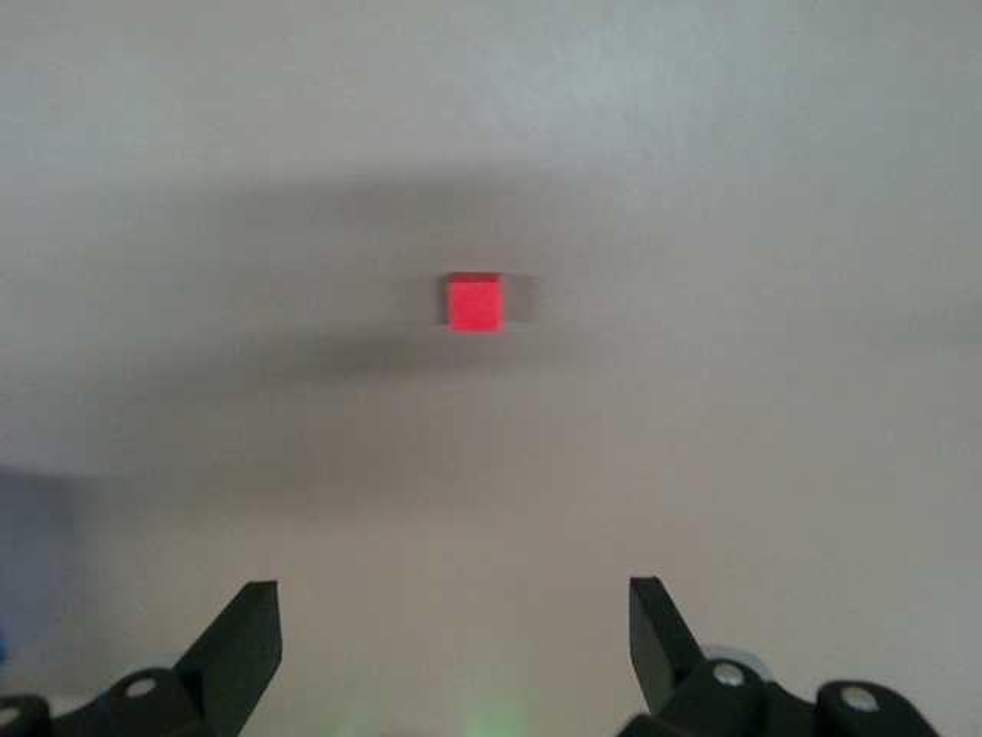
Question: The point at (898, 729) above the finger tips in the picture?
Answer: no

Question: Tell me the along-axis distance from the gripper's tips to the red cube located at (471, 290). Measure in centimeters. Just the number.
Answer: 26.7

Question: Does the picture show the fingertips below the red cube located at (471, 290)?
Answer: yes

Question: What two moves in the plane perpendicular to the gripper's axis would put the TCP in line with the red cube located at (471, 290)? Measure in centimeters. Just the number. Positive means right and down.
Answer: [-0.3, -8.6]

